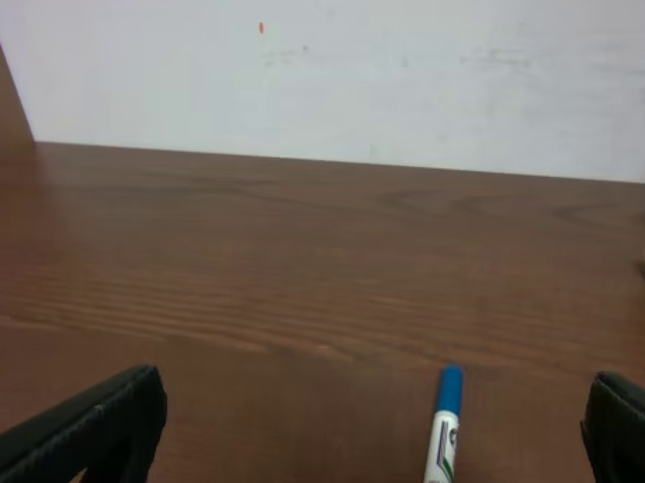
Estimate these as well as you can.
To bring the fingertips to the blue marker, the gripper must move 1.7 inches to the right, 5.8 inches down and 4.8 inches forward.
The approach-axis offset between the TCP and the blue cap is 6.4 inches.
The left/right gap between the gripper fingers and the blue cap measures 2.1 inches to the right.
